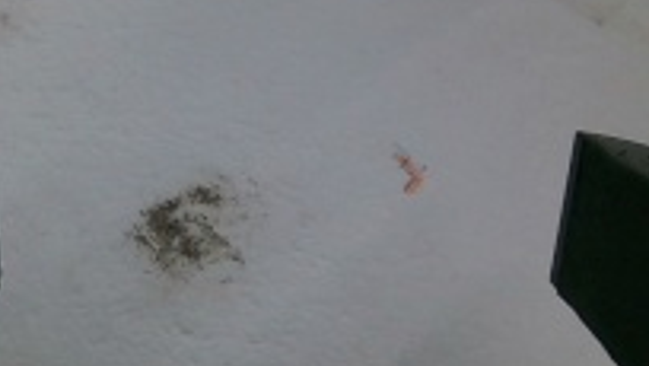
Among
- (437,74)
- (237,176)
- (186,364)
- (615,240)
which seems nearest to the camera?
(615,240)

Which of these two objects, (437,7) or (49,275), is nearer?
(49,275)

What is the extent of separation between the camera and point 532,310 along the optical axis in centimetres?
16.2

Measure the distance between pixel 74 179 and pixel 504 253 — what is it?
99 mm

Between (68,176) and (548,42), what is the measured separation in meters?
0.145

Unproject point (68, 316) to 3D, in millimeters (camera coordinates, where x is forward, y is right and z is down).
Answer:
(131, -50, 26)

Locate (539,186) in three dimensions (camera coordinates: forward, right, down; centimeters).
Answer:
(18.2, 5.2, 0.0)

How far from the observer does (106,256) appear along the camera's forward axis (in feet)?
0.457

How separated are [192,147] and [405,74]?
6.5 cm

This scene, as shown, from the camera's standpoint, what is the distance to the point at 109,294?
135 mm

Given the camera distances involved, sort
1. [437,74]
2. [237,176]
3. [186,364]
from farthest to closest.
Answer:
[437,74] → [237,176] → [186,364]

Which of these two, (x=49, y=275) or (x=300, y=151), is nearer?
(x=49, y=275)

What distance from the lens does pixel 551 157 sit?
18.9 cm

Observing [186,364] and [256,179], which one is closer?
[186,364]

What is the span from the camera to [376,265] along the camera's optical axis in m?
0.157

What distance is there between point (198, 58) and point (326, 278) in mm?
66

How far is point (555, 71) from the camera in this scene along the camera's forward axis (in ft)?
0.681

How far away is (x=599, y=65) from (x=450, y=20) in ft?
0.147

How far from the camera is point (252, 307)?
5.63 inches

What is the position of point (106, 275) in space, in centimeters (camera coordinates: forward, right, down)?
(13.7, -4.4, 1.9)

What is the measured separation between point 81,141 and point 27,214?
22 millimetres

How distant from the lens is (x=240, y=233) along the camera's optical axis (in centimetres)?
15.1

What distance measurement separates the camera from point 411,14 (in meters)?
0.206
